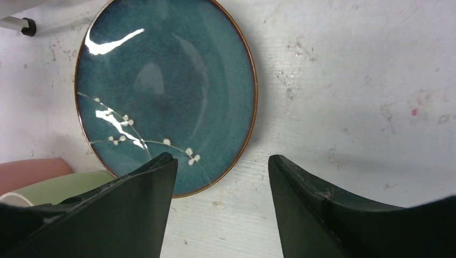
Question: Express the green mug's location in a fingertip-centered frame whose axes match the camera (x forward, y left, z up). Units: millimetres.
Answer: (80, 174, -45)

